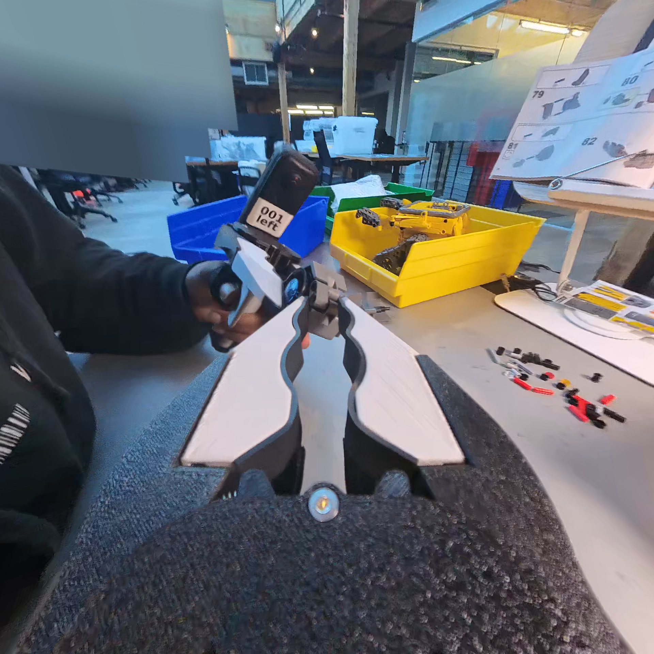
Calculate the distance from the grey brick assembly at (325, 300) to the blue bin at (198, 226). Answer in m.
0.513 m.
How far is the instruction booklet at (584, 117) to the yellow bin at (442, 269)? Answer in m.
0.221 m.
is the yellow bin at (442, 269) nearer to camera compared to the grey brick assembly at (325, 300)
No.
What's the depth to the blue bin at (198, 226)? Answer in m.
0.550 m.
